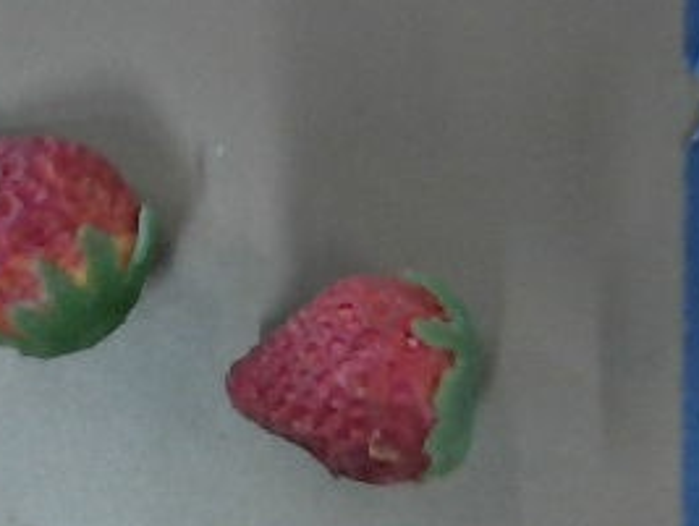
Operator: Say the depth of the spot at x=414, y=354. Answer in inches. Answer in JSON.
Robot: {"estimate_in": 6.9}
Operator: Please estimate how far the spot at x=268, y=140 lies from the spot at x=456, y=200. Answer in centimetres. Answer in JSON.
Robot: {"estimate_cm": 3.1}
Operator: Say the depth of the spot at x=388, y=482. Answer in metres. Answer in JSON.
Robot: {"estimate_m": 0.176}
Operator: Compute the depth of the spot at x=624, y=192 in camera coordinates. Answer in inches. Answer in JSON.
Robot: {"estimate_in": 7.5}
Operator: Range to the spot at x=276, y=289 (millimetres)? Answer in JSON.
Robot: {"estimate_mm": 193}
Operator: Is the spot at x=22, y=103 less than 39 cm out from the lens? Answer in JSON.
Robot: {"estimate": true}
